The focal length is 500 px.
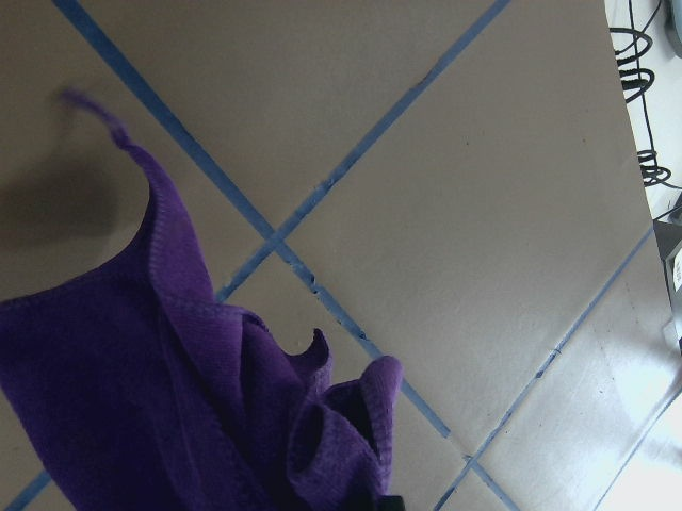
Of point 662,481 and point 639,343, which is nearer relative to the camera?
point 639,343

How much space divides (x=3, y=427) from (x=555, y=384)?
1.980 ft

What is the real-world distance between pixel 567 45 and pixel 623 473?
0.775 meters

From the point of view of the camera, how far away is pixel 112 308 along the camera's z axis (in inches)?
9.90

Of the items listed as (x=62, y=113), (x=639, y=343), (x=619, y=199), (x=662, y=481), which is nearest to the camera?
(x=62, y=113)

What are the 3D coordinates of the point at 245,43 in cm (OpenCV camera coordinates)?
(-5.9, -13.4, 30.7)

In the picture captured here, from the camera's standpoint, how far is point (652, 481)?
0.991 metres

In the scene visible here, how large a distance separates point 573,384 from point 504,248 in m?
0.292

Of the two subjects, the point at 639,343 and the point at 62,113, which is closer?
the point at 62,113

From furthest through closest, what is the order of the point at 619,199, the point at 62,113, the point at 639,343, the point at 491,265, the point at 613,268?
the point at 639,343, the point at 613,268, the point at 619,199, the point at 491,265, the point at 62,113

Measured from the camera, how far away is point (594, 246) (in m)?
0.606

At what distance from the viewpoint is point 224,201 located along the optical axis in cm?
32.8

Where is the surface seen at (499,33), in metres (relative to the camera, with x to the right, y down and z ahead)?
(0.134, -0.192, 0.422)

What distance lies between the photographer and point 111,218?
29.2cm

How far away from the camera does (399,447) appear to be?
50.4 cm

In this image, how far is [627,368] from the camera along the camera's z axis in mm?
763

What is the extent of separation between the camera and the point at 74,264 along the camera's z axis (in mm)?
288

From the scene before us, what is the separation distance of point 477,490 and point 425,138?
0.449 meters

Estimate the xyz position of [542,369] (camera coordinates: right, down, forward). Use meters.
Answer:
(0.252, 0.140, 0.620)

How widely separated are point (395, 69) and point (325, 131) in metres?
0.076

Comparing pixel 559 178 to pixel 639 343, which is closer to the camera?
pixel 559 178

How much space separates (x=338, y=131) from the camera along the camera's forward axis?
1.186 feet

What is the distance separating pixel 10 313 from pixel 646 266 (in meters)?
0.749
